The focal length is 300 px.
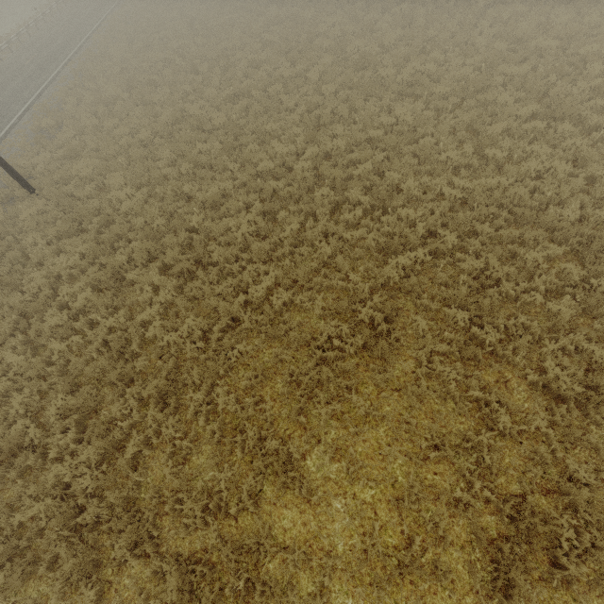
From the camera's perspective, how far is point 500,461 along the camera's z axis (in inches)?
210

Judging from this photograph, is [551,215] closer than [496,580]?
No

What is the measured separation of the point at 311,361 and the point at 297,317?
143 cm

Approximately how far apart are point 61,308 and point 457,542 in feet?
36.7

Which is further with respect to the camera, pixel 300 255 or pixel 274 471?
pixel 300 255

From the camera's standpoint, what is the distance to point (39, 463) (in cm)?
646

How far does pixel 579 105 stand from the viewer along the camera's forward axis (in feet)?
32.2

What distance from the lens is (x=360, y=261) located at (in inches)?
322

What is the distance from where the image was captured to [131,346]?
25.2 feet

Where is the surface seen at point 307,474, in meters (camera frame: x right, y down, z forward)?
(0.10, 3.26, 5.72)

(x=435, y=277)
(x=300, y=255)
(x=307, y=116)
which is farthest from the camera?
(x=307, y=116)

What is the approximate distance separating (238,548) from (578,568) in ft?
16.8

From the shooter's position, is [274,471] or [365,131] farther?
[365,131]

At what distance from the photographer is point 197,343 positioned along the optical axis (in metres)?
7.32

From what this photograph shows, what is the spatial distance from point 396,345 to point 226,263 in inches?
207

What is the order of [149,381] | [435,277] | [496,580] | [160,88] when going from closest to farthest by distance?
[496,580] → [149,381] → [435,277] → [160,88]

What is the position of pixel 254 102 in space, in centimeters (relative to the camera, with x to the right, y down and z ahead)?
(-216, -905, 1370)

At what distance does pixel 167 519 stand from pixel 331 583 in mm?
3156

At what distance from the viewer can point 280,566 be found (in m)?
5.00

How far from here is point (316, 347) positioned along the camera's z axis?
273 inches

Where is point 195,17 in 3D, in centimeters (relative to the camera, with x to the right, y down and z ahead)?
(-795, -2130, 2261)

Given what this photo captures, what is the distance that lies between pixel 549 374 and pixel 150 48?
28.7 m

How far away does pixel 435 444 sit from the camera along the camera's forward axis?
564cm
